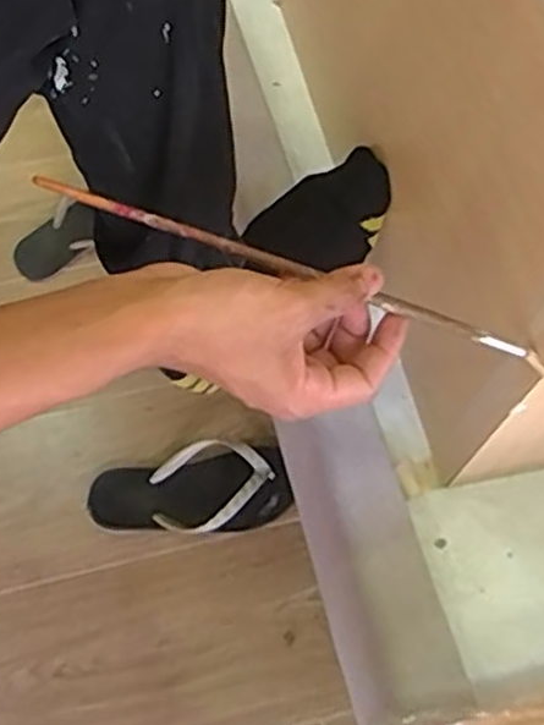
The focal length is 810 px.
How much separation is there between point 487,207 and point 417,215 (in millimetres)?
117

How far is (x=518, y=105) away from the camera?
0.401m

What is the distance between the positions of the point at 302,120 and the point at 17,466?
541mm

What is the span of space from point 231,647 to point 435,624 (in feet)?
1.326

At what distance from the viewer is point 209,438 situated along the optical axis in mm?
1019

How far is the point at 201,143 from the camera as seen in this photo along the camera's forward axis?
508mm

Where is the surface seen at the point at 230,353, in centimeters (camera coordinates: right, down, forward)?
(-2.0, -0.6, 38.5)

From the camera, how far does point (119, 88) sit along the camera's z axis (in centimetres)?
45.4

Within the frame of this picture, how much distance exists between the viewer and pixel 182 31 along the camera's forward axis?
449 millimetres

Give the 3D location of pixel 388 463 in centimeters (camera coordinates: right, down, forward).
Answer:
(8.4, 7.0, 63.6)

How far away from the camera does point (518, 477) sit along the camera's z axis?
2.216 feet

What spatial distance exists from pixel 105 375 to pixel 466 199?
0.260 metres

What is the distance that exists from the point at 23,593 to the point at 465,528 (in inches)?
20.89

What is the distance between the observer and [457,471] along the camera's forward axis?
65.3 cm

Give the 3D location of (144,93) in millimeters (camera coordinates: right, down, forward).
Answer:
(-76, -162, 463)

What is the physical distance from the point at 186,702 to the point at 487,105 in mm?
721

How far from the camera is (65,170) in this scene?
3.761ft

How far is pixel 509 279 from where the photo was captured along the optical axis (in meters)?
0.468
